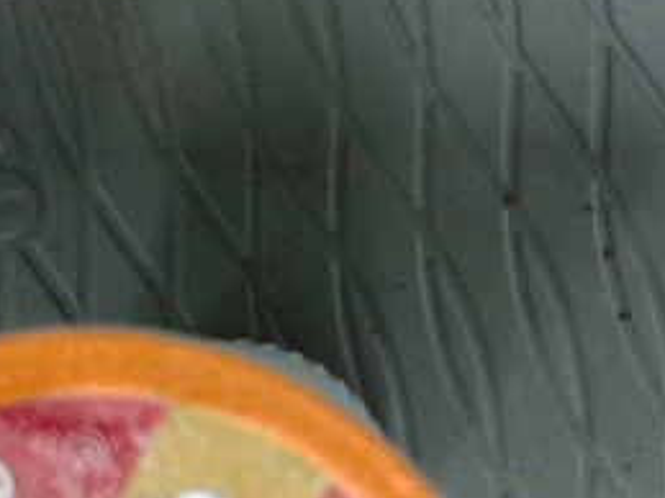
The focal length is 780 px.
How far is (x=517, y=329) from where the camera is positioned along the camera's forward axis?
8.7cm

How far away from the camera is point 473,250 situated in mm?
87

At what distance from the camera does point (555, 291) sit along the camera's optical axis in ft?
0.283

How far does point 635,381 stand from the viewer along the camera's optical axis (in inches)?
3.39

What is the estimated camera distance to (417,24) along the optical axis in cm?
8.6

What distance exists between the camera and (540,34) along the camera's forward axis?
8.5 centimetres

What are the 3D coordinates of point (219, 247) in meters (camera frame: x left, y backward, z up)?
(0.013, -0.089, 0.000)

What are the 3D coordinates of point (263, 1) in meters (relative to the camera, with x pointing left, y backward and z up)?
(0.008, -0.087, 0.027)

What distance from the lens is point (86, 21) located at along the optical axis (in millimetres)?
88

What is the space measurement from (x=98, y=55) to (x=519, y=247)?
51mm

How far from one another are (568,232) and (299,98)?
33 millimetres

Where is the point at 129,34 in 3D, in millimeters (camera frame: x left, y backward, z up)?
(22, -88, 24)

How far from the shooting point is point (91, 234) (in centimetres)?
8.9

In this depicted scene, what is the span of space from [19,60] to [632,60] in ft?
0.221

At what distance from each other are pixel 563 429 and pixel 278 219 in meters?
0.039

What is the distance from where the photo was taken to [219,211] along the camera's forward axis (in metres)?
0.089

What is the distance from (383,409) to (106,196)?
0.129 feet
